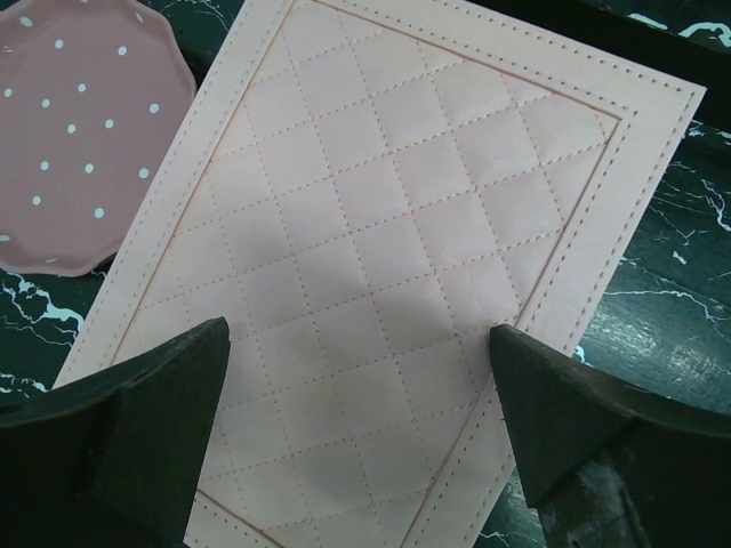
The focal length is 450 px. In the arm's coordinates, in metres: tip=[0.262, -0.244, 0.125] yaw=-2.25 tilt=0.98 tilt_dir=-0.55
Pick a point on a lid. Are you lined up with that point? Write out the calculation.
Lid: pixel (91, 131)
Where the gripper would land, going straight down: (365, 335)
Offset right in the image ≈ -0.209 m
Offset up in the image ≈ 0.130 m
Image right, in the arm's axes = (cos(yaw), sin(yaw)) = (cos(-2.25), sin(-2.25)) = (-0.628, -0.778)
Image up, in the arm's axes = (-sin(yaw), cos(yaw)) = (0.778, -0.628)
Move = offset right × image right + offset up × image up = -0.209 × (-0.628, -0.778) + 0.130 × (0.778, -0.628) = (0.232, 0.081) m
New position = tip + move = (0.262, -0.244) + (0.232, 0.081) = (0.494, -0.163) m
Length of the move = √(0.232² + 0.081²) = 0.246 m
Lined up (within 0.02 m)? 0.246 ≥ 0.02, so no
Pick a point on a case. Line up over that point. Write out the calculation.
Case: pixel (354, 251)
Where the gripper would land, going straight down: (365, 335)
Offset right in the image ≈ -0.005 m
Offset up in the image ≈ 0.030 m
Image right, in the arm's axes = (cos(yaw), sin(yaw)) = (cos(-2.25), sin(-2.25)) = (-0.628, -0.778)
Image up, in the arm's axes = (-sin(yaw), cos(yaw)) = (0.778, -0.628)
Move = offset right × image right + offset up × image up = -0.005 × (-0.628, -0.778) + 0.030 × (0.778, -0.628) = (0.026, -0.015) m
New position = tip + move = (0.262, -0.244) + (0.026, -0.015) = (0.288, -0.259) m
Length of the move = √(0.026² + (-0.015)²) = 0.030 m
Lined up before the move (within 0.02 m)? 0.030 ≥ 0.02, so no
